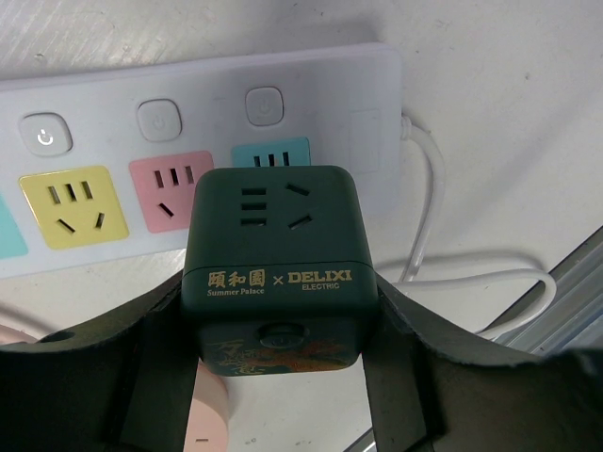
Assuming grippers parked at each side edge of the image and the closer one picks things up, will the left gripper pick up the long white power strip?

yes

If we keep only the pixel columns to the right of the long white power strip's center, is the dark green cube plug's center kept?

yes

A shout from the camera bounces off each object. Which of the dark green cube plug or the long white power strip sends its echo back slower?

the long white power strip

Moving straight from the camera at a steady speed, which of the long white power strip or the dark green cube plug would be reached later?

the long white power strip

